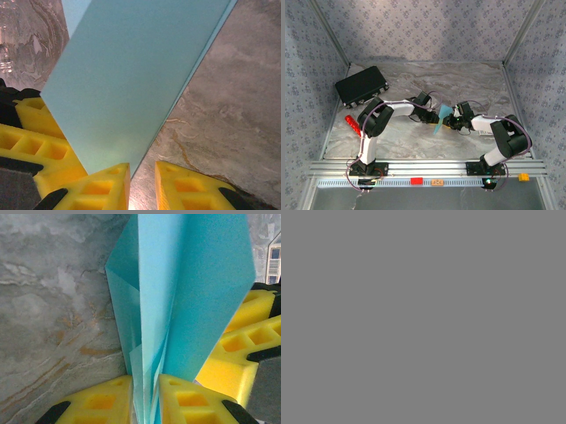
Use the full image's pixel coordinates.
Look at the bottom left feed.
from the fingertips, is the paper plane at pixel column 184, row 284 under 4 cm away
no

